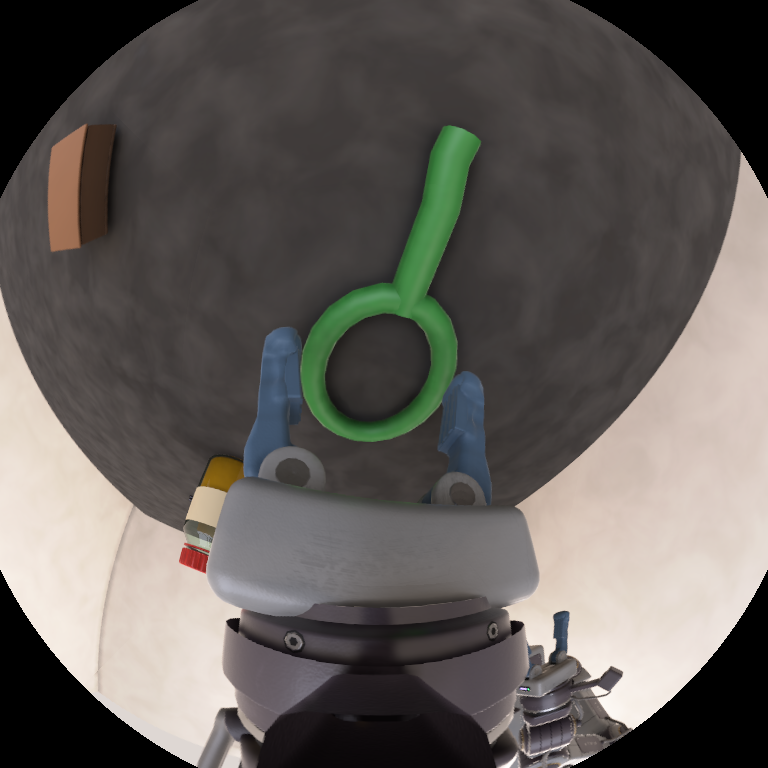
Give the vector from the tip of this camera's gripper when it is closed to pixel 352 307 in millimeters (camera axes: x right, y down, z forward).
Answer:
(-12, -29, -2)

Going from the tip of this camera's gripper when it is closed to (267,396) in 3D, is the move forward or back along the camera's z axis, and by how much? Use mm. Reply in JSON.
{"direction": "back", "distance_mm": 43}

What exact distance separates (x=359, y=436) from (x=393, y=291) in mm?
112

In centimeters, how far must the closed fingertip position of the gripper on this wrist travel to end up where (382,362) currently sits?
4.1

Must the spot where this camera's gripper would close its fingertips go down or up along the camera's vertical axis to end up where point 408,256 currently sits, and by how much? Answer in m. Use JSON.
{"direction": "up", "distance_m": 0.049}

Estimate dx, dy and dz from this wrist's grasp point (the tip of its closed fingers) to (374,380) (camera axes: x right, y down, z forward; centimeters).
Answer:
(-0.3, 0.6, 5.0)

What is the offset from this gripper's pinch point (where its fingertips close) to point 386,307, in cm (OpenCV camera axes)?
(0.4, -2.9, -0.2)

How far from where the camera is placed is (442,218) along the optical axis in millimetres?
91

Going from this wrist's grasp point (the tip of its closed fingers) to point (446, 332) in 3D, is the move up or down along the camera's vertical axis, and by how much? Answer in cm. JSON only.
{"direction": "up", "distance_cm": 1.9}

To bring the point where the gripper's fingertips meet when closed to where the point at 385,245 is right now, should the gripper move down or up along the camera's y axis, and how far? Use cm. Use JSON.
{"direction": "up", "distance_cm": 6.1}

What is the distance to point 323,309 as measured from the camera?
5.46 inches

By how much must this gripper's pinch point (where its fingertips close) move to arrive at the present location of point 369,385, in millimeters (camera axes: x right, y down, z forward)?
(-7, 9, 53)

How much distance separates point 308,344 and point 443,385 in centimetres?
8.3

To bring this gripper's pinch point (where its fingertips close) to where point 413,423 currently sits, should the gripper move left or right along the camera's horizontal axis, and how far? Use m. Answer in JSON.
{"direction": "right", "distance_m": 0.024}

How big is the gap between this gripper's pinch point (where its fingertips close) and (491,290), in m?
0.078

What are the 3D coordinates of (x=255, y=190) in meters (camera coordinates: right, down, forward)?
(-0.064, -0.097, 0.091)

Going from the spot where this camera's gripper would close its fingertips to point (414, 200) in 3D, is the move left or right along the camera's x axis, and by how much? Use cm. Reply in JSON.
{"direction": "right", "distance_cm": 1.8}

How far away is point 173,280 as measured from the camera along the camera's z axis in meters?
0.117

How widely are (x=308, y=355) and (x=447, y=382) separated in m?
0.083

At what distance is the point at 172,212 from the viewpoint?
0.291 ft
